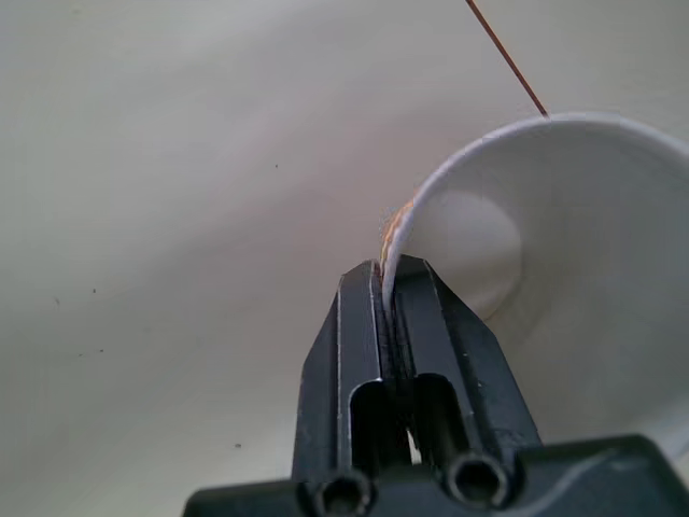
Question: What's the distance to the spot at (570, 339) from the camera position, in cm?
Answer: 11.0 cm

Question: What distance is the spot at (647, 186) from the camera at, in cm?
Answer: 7.9 cm

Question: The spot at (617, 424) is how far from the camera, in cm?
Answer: 8.9 cm

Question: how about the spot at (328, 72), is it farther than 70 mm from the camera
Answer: yes

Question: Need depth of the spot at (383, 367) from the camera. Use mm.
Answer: 65 mm

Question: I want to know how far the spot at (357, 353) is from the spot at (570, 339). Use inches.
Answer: 2.9 in

